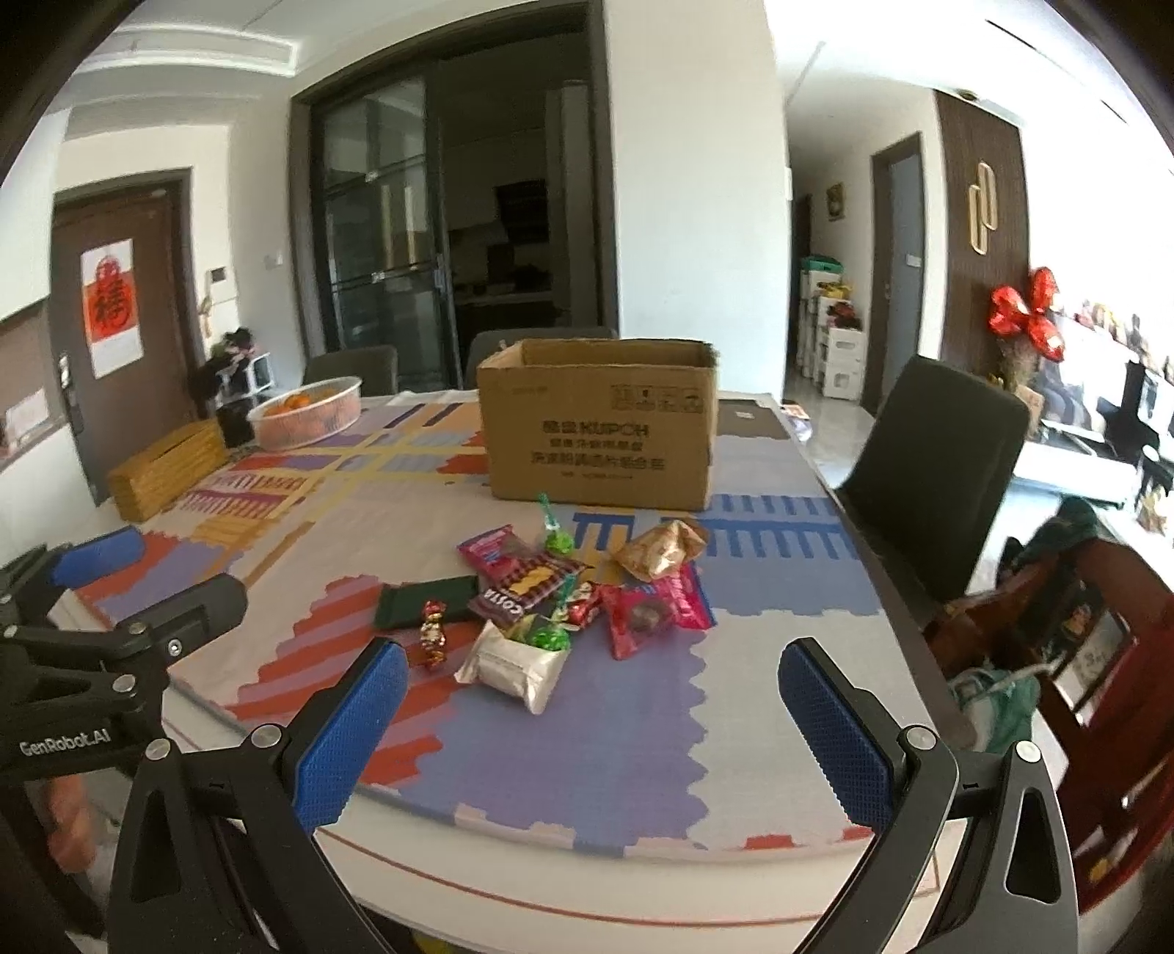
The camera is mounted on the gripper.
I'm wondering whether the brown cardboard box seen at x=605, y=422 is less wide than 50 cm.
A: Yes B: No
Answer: A
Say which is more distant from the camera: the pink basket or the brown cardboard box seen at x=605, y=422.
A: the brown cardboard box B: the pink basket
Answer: B
